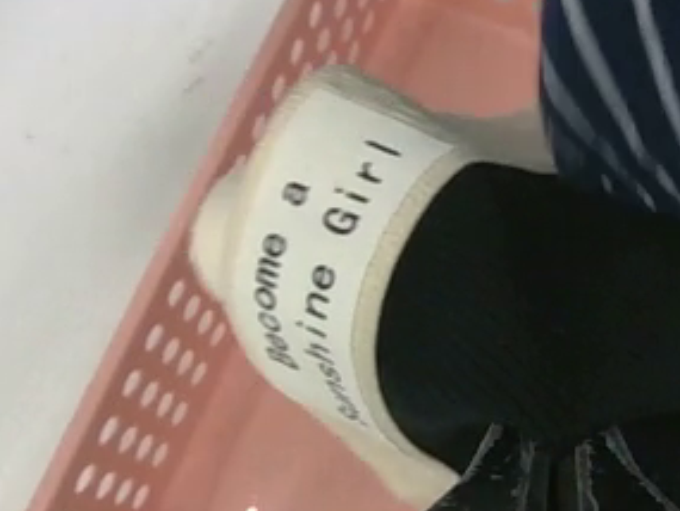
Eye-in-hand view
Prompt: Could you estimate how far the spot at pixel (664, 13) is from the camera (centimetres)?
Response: 11.1 centimetres.

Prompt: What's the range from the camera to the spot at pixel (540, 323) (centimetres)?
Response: 13.4 centimetres.

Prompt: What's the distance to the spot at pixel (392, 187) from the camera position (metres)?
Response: 0.150 metres.

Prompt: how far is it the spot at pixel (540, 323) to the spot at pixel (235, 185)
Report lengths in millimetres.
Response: 62 millimetres.

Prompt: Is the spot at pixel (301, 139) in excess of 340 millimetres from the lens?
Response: No.

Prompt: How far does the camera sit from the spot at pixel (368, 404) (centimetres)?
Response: 15.1 centimetres.

